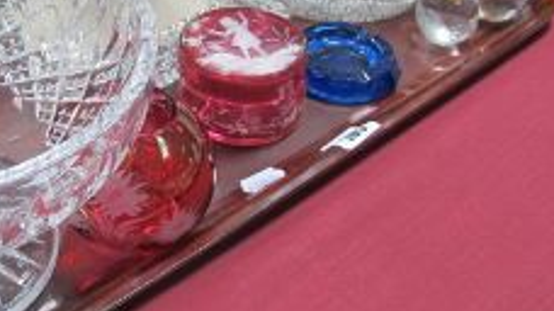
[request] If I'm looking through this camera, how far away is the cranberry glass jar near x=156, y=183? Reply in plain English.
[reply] Depth: 63.9 centimetres.
